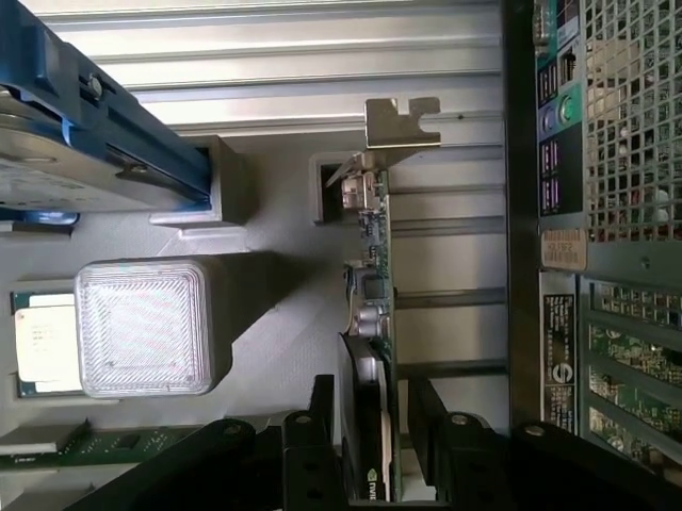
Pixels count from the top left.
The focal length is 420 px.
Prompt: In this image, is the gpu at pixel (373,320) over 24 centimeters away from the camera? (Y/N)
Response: N

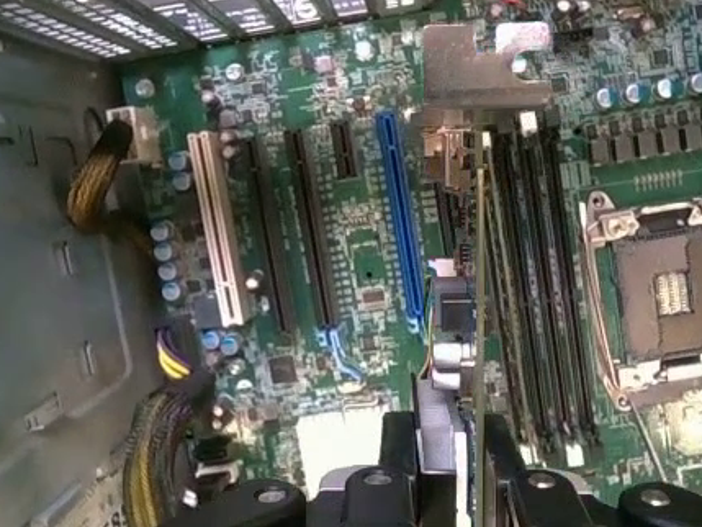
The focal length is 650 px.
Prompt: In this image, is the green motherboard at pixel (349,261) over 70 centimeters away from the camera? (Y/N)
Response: N

